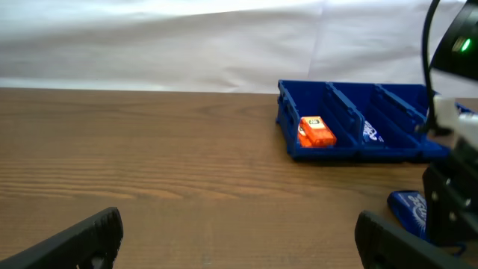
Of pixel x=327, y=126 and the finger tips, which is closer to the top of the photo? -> pixel x=327, y=126
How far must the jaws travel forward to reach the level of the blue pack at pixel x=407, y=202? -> about 6.6 inches
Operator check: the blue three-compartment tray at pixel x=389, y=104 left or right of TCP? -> right
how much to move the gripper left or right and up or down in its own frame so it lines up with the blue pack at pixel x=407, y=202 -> 7.9 inches right, 5.1 inches down
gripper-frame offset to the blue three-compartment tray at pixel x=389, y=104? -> 10.1 inches right, 2.8 inches down, 14.0 inches forward
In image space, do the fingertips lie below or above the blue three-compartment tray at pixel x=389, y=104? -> below
